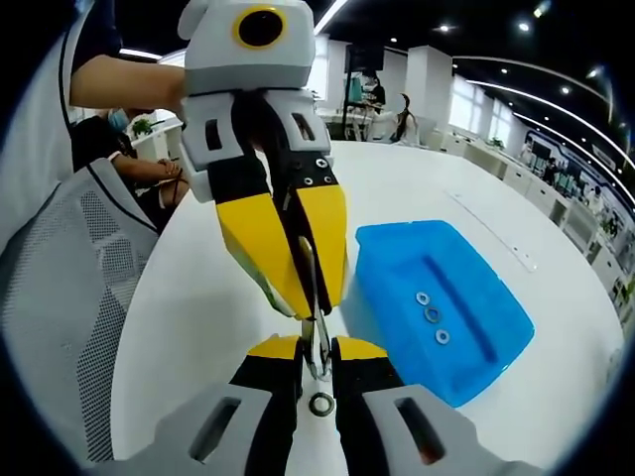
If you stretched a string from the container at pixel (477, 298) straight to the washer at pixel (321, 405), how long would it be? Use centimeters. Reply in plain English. Straight-line distance, the container at pixel (477, 298) to the washer at pixel (321, 405): 17.6 centimetres.
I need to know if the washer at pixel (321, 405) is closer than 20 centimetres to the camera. yes
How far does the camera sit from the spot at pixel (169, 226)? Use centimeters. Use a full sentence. The image puts the spot at pixel (169, 226) at a depth of 26.5 centimetres.
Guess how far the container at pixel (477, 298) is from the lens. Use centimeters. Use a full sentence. The container at pixel (477, 298) has a depth from the camera of 16.4 centimetres.
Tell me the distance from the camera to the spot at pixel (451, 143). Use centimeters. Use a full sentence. The camera sees the spot at pixel (451, 143) at a depth of 254.5 centimetres.
